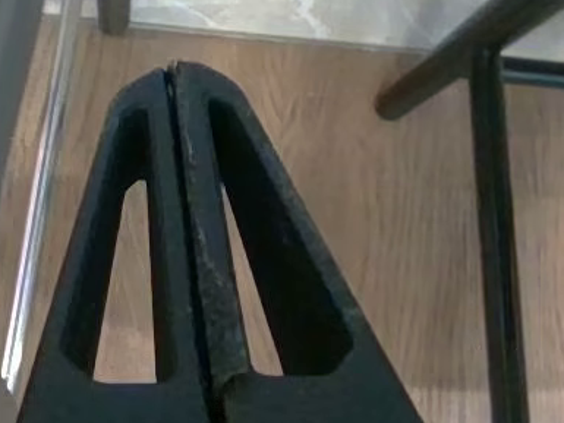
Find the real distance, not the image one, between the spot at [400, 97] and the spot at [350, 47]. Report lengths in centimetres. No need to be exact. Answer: Around 9 centimetres.
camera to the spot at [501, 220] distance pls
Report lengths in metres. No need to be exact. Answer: Its depth is about 0.68 metres.
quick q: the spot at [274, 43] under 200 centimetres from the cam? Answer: Yes.
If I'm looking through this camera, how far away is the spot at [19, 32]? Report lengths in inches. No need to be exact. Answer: Depth: 9 inches.
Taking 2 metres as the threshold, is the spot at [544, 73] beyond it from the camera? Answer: No.
